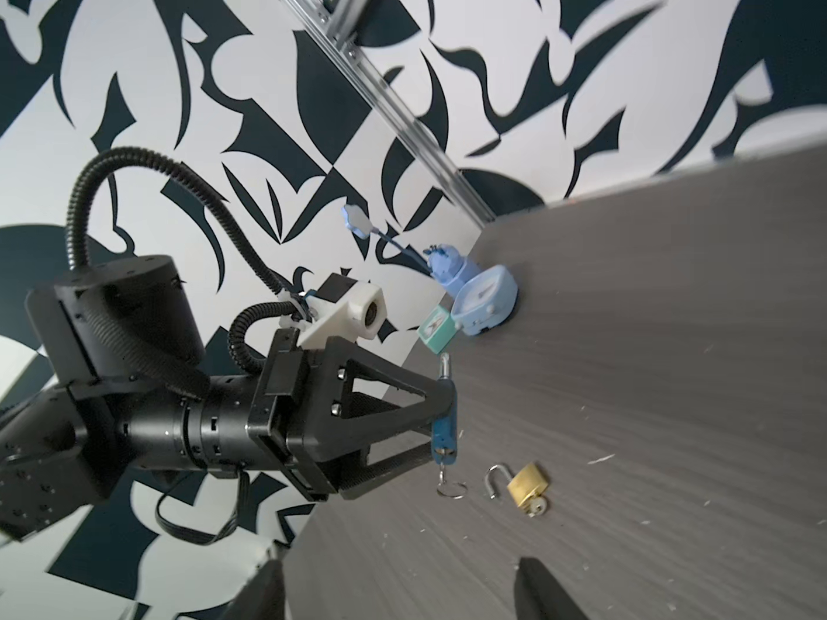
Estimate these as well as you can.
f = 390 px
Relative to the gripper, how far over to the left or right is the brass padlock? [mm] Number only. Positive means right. 124
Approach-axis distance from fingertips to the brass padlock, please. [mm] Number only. 223
